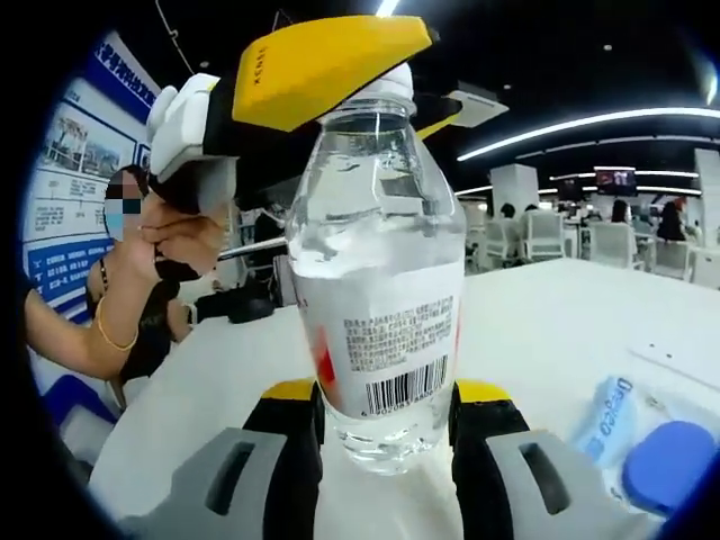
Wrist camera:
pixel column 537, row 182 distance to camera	389.5 centimeters
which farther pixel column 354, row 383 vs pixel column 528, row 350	Pixel column 528, row 350
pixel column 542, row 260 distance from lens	230.7 centimeters
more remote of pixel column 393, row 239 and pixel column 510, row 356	Pixel column 510, row 356
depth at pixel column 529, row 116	261.3 centimeters
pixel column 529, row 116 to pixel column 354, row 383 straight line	426.9 centimeters
